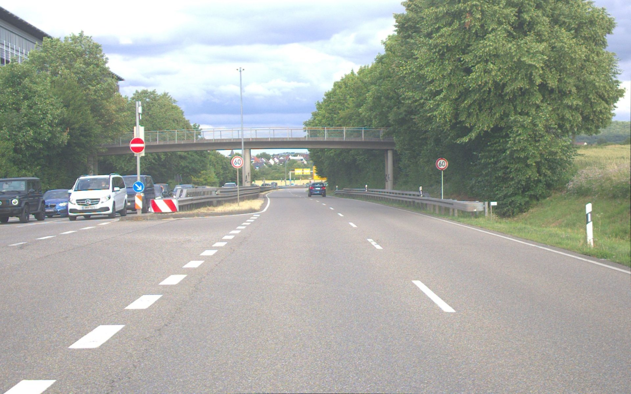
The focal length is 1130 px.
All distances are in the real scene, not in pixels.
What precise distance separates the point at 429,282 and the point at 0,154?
211 feet

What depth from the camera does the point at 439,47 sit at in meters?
47.9

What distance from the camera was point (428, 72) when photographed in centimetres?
4813

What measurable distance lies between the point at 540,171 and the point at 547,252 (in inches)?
932

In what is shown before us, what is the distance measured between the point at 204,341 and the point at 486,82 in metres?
36.7

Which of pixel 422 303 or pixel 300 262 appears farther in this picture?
pixel 300 262

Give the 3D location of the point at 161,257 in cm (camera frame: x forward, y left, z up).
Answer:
(2147, 290, -123)

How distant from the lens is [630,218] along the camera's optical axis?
3466cm

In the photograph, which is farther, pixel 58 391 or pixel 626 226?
pixel 626 226

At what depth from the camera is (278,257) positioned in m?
21.6

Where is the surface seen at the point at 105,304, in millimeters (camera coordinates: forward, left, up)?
(13782, 2539, -1357)

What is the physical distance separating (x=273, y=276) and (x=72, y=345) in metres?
7.48

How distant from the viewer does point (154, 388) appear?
26.8 ft

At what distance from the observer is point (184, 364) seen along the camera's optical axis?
9.25m

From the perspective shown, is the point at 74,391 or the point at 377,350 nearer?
the point at 74,391

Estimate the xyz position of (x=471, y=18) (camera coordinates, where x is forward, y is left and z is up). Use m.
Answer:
(47.95, -6.71, 7.38)

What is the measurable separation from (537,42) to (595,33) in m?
3.34

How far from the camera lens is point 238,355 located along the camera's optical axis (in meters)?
9.70

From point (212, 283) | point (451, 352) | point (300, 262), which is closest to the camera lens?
point (451, 352)

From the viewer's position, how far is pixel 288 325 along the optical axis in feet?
38.5

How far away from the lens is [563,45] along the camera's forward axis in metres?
48.2

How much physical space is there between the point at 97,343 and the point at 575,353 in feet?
14.2

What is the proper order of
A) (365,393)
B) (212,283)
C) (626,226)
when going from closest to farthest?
(365,393), (212,283), (626,226)
